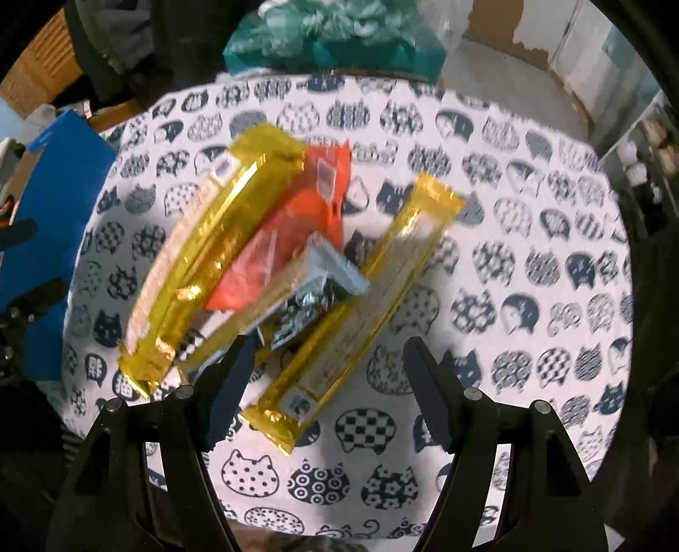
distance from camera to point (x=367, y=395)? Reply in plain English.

Measured from the camera, point (x=367, y=395) is 16.8cm away.

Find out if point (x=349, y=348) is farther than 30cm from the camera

no

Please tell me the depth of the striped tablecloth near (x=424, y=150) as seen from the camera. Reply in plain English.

I can't spot any striped tablecloth.

